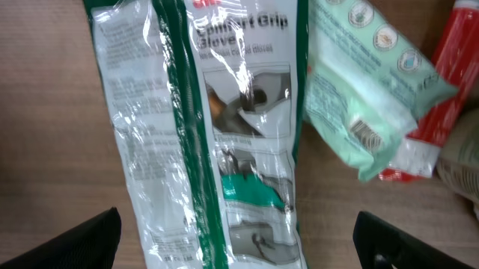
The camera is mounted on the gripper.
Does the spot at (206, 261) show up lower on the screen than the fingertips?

Yes.

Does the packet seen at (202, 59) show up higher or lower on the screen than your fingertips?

Higher.

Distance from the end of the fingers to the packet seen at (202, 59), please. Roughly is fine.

About 9 centimeters.

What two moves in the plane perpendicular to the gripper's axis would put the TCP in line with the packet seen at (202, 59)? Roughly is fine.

Left: 2 centimeters, then up: 5 centimeters.

